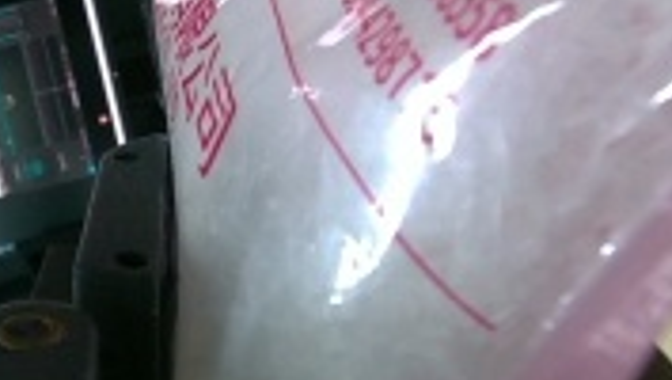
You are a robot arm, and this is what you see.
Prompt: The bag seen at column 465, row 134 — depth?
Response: roughly 70 mm

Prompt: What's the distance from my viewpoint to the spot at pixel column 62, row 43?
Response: roughly 2018 mm

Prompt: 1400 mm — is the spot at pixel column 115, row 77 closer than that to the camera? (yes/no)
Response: no

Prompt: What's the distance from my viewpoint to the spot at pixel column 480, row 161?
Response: roughly 69 mm

